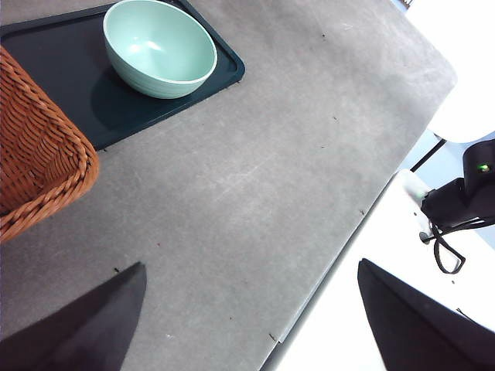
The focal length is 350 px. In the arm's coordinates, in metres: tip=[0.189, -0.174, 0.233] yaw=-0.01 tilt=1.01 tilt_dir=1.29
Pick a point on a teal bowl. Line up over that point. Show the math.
Teal bowl: at (161, 49)
Going straight down, the gripper lands at: (154, 360)
Offset right in the picture ≈ -0.048 m
Offset up in the picture ≈ 0.344 m
Picture right, in the arm's axes = (cos(yaw), sin(yaw)) = (cos(-0.01), sin(-0.01)) = (1.000, -0.010)
Picture up, in the arm's axes = (-sin(yaw), cos(yaw)) = (0.010, 1.000)
Move = offset right × picture right + offset up × picture up = -0.048 × (1.000, -0.010) + 0.344 × (0.010, 1.000) = (-0.045, 0.344) m
New position = tip + move = (0.189, -0.174) + (-0.045, 0.344) = (0.144, 0.170) m
Length of the move = √((-0.045)² + 0.344²) = 0.347 m
Lined up already (within 0.02 m)? 0.347 ≥ 0.02, so no
